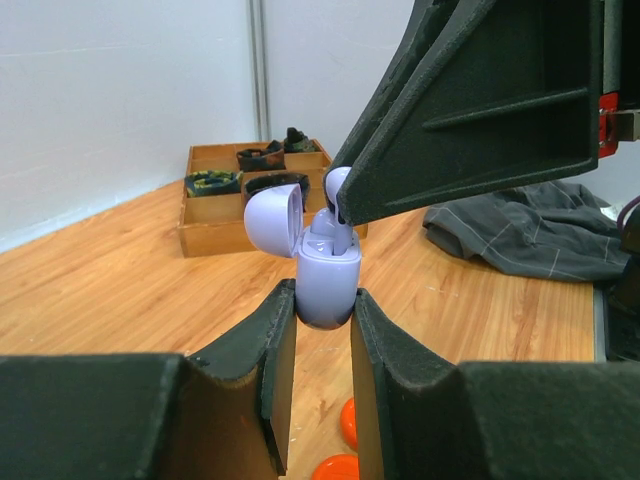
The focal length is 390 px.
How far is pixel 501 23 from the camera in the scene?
11.3 cm

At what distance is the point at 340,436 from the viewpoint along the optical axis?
0.312 metres

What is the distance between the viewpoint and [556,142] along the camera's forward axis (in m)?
0.126

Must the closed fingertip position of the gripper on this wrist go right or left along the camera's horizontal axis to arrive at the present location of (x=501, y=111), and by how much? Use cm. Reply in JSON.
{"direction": "right", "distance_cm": 5.4}

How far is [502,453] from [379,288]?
454mm

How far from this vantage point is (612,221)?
540mm

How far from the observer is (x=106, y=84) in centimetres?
62.1

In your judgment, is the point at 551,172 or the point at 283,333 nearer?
the point at 283,333

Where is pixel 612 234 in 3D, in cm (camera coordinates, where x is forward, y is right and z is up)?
(52.5, 38.9, 1.2)

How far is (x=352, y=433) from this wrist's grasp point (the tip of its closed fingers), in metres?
0.194

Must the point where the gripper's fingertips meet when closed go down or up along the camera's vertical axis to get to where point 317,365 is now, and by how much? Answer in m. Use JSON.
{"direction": "down", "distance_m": 0.098}

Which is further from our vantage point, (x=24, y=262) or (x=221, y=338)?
(x=24, y=262)

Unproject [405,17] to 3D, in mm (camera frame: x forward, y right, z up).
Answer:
(711, 146, 415)

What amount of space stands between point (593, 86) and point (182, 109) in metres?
0.775

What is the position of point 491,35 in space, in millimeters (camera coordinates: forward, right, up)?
(113, 48, 61)

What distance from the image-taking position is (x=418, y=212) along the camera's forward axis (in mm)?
661

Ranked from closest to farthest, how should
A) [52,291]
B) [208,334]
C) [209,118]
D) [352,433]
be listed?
1. [352,433]
2. [208,334]
3. [52,291]
4. [209,118]

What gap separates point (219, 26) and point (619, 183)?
0.801 m

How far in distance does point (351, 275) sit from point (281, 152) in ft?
1.956

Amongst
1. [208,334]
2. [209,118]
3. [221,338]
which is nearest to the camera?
[221,338]

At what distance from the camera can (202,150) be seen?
78.4 cm

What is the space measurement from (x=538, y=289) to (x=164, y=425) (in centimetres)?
52.5

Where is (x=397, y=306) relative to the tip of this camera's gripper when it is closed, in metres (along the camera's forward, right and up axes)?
(0.301, 0.083, -0.054)

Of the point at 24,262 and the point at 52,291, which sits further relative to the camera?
the point at 24,262

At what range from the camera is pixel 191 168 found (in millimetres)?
709

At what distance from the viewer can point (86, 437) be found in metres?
0.032

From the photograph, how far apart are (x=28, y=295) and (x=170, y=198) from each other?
0.285 metres
